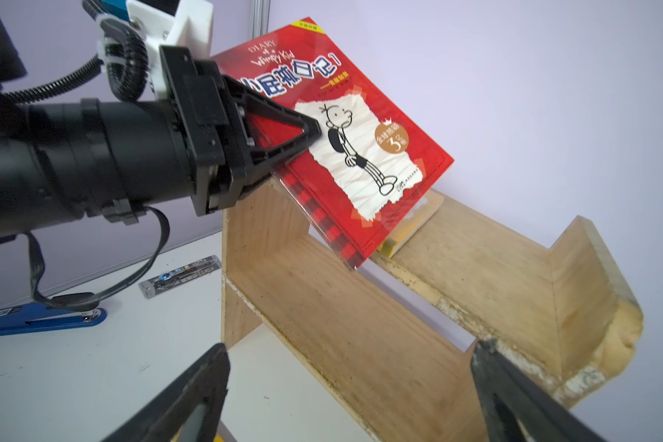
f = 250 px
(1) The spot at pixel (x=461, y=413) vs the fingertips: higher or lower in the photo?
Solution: Lower.
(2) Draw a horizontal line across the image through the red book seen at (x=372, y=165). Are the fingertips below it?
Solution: Yes.
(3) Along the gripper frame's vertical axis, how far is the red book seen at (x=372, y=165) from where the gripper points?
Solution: 2.7 cm up.
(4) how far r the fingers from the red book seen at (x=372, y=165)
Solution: Roughly 15.5 cm.
